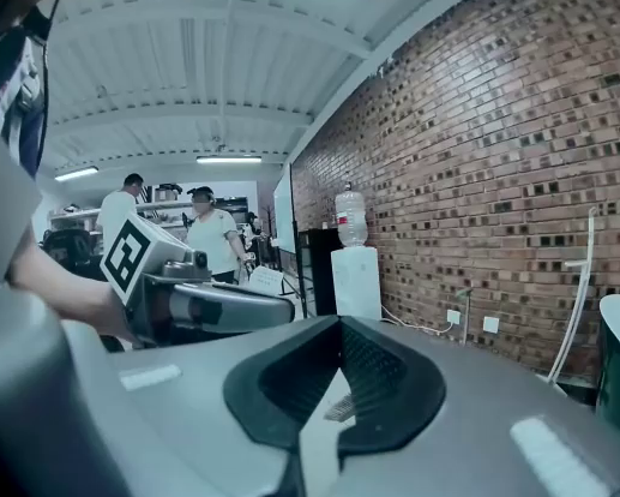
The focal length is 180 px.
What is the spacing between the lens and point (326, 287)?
193.8 centimetres

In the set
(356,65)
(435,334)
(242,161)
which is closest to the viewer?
(435,334)

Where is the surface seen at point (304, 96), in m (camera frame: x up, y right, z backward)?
(2.125, -0.159, -2.075)

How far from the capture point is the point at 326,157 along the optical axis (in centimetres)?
218.7

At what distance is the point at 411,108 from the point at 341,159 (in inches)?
40.05

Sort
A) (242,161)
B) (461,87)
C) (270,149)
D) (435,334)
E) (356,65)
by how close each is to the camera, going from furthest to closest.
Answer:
(270,149) > (242,161) > (356,65) > (435,334) > (461,87)

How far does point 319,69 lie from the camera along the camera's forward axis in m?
1.549

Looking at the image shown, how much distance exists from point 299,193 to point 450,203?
2797 millimetres

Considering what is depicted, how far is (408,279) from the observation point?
4.200ft

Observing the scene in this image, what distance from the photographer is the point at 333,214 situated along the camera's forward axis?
2214mm

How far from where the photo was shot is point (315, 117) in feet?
7.927

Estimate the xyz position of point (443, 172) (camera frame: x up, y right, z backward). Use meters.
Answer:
(0.460, 0.809, -0.866)

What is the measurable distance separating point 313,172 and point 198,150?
8.926 feet

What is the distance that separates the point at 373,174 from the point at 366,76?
40.72 inches

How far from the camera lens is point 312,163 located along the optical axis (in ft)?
8.656

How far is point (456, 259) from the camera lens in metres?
0.891

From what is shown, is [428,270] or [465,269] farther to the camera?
[428,270]

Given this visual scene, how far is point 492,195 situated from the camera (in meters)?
0.627

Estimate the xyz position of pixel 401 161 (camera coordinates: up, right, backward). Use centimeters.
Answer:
(65.0, 67.2, -114.9)

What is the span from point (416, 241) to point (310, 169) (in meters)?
2.153

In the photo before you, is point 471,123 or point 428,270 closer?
point 471,123

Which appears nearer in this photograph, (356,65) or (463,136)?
(463,136)

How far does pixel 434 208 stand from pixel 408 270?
524 millimetres
